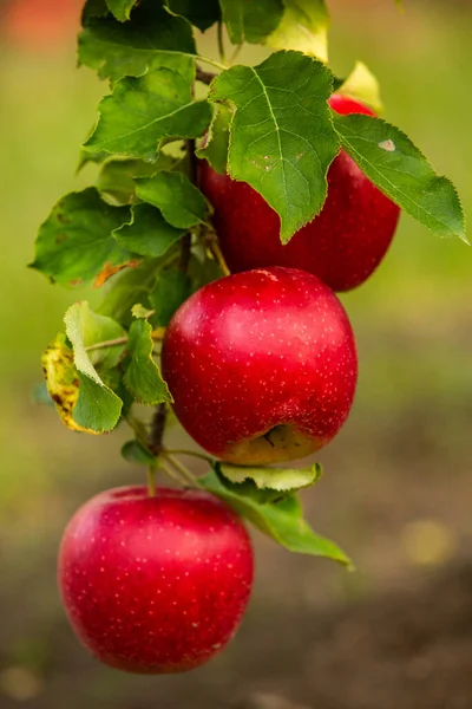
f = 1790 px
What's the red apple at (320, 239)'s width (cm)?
about 7.4cm
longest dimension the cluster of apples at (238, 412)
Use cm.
about 24.7cm
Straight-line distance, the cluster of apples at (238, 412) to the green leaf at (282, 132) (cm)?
about 11.4cm
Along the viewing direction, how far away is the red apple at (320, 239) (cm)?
about 72.8cm
